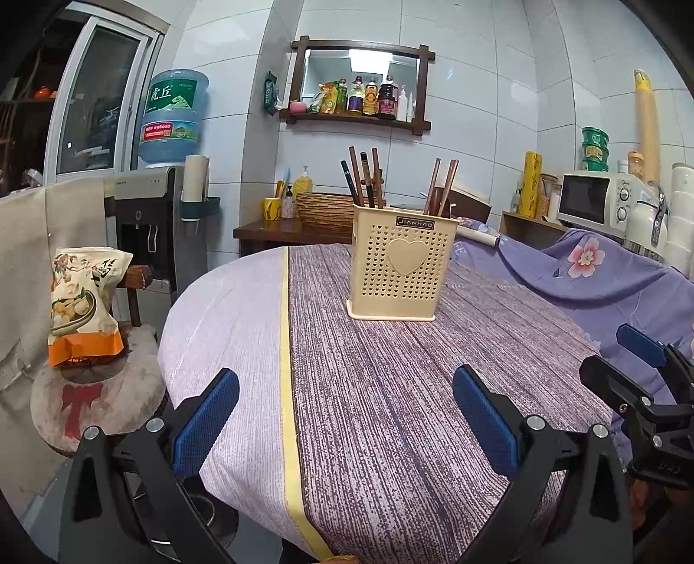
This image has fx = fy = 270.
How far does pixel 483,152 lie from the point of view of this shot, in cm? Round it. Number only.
116

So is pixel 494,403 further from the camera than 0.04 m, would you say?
yes

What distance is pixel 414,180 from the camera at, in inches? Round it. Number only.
50

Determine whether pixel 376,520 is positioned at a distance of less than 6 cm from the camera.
no

